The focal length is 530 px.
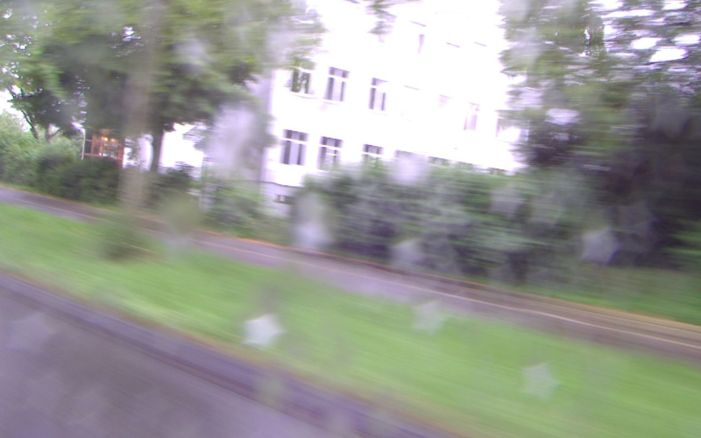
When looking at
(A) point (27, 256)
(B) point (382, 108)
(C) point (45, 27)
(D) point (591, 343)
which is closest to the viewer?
(D) point (591, 343)

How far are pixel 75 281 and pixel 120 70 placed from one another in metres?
15.0

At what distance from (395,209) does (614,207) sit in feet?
17.6

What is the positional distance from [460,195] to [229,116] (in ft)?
43.3

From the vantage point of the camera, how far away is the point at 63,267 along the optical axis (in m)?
7.50

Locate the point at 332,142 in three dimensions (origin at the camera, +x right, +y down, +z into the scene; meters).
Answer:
(-1.11, -4.76, 34.23)

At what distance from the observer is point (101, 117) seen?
25.2 metres

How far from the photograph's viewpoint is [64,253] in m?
9.11

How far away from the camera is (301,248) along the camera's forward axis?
1470 cm

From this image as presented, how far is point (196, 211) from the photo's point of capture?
19.0 m

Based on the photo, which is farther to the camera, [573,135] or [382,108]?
[382,108]

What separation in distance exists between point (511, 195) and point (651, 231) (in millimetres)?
4131

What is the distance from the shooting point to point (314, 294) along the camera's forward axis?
7.86m

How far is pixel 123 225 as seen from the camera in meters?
8.82

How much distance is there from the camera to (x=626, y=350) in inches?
276

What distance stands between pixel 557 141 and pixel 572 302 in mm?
5267

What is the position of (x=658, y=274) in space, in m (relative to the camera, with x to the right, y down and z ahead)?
(7.31, 1.27, 12.30)

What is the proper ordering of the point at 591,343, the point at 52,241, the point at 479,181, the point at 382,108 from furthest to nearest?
1. the point at 382,108
2. the point at 479,181
3. the point at 52,241
4. the point at 591,343

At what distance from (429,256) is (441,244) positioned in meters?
0.57

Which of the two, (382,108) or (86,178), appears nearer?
(86,178)

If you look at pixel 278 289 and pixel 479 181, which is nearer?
pixel 278 289

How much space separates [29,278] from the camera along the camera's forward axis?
6.97m

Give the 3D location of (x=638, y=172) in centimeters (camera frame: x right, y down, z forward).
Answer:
(712, -111, 1283)
